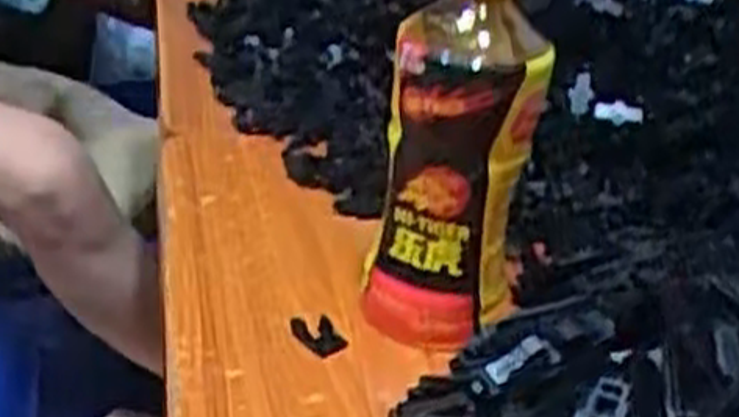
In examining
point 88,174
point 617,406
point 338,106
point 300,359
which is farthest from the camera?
point 88,174

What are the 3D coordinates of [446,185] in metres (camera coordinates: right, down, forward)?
(0.035, -0.011, 0.566)

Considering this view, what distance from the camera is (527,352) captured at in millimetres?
544

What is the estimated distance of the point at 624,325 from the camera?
58.4cm

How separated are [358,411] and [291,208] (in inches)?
7.32

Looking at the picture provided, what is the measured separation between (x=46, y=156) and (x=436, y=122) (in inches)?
22.82

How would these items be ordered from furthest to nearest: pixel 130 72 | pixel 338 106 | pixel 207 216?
pixel 130 72 → pixel 338 106 → pixel 207 216

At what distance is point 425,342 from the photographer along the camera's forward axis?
23.62 inches

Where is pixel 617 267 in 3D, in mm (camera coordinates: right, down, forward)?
(131, 31, 655)

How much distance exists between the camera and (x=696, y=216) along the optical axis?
71.1 centimetres

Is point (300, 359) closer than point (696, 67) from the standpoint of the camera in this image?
Yes

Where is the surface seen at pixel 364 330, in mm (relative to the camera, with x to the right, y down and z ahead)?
(-2, 60, 607)

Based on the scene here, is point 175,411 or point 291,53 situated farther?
point 291,53

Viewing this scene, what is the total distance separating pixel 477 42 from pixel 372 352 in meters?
0.158

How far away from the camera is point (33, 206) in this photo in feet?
3.226

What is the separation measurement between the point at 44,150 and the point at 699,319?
64.1cm

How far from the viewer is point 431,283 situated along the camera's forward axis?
586mm

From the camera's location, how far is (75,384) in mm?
1518

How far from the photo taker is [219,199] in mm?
703

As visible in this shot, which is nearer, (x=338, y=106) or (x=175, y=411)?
(x=175, y=411)

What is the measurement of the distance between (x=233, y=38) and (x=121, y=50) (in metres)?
0.975

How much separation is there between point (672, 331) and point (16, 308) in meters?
1.076

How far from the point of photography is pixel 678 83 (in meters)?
0.733
